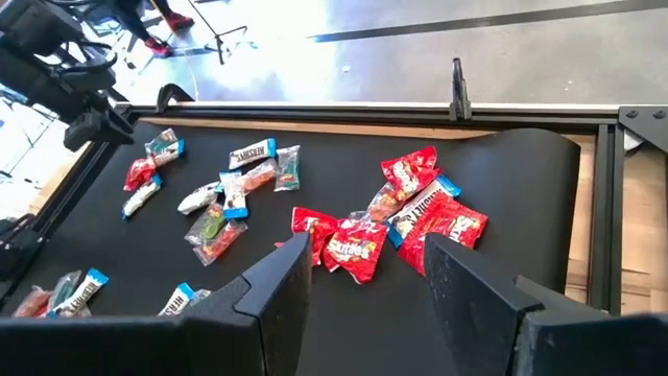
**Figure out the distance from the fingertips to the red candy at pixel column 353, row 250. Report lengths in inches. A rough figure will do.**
Approximately 11in.

